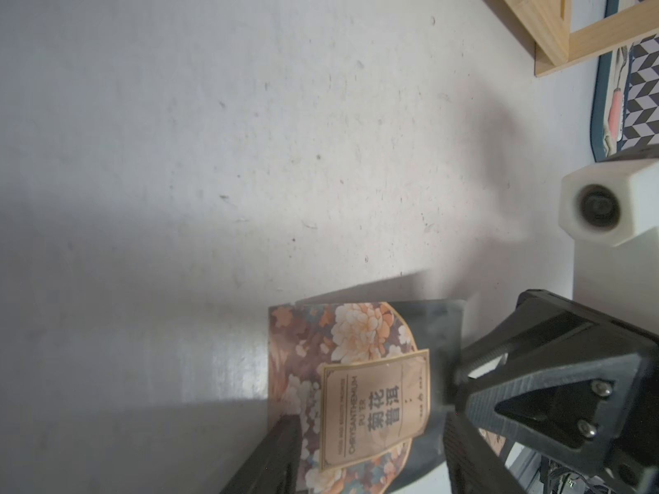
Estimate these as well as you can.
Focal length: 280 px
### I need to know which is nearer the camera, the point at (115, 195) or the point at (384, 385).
The point at (115, 195)

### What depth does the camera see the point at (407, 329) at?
Around 13.1 cm

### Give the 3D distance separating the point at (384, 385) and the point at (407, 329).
Around 2.7 cm

